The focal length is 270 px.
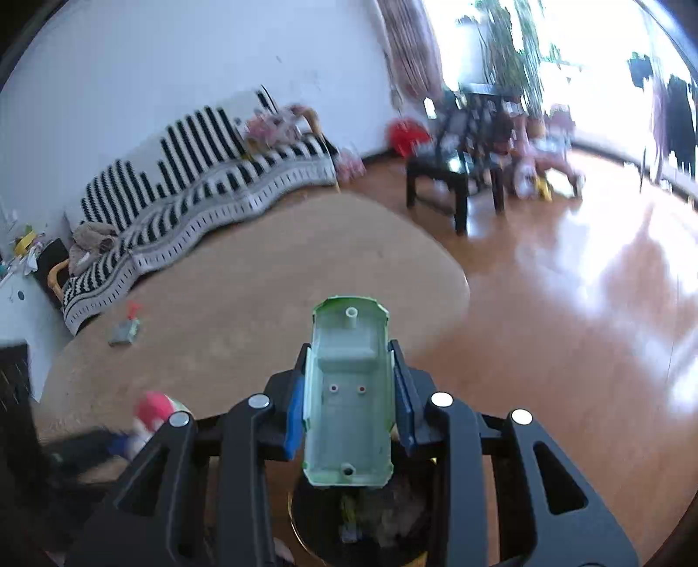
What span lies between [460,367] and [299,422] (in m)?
0.757

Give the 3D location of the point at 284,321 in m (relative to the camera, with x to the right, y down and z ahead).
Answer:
(-0.085, 0.044, 0.334)

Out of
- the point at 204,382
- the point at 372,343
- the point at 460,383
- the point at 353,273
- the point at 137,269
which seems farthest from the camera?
the point at 137,269

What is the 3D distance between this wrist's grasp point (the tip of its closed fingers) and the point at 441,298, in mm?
199

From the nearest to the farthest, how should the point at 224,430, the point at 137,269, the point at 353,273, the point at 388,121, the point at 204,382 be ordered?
the point at 224,430 → the point at 204,382 → the point at 353,273 → the point at 137,269 → the point at 388,121

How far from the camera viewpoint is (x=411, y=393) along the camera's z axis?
3.20 inches

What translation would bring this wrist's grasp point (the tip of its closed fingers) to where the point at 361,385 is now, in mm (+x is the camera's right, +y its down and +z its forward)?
(3, 3, -28)

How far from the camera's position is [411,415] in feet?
0.238

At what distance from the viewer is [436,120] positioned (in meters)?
2.234

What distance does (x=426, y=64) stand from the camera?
1.622 metres

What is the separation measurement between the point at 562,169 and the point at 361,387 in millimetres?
1929

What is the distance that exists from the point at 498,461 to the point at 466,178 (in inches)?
46.49

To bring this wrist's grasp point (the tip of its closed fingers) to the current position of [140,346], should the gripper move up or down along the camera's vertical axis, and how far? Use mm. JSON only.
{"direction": "down", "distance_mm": 73}

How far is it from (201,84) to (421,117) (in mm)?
1991

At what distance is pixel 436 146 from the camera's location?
1.302 metres

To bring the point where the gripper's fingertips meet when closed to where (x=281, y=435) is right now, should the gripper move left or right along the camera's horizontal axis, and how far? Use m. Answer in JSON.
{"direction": "left", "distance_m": 0.022}

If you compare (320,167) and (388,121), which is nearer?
(320,167)

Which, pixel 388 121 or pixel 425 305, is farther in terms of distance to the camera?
pixel 388 121

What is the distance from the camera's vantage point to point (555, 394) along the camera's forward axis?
555 millimetres

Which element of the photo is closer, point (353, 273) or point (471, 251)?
point (353, 273)

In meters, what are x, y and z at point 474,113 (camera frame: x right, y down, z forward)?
(0.740, -1.038, 1.232)

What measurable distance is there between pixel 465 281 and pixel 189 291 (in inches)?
18.97

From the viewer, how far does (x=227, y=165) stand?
1.385 metres

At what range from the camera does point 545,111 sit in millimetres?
1189

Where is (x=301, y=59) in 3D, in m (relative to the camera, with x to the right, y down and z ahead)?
(-0.371, -1.713, 1.450)

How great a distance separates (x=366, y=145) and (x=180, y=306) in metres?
2.135

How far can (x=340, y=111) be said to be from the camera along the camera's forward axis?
1831 mm
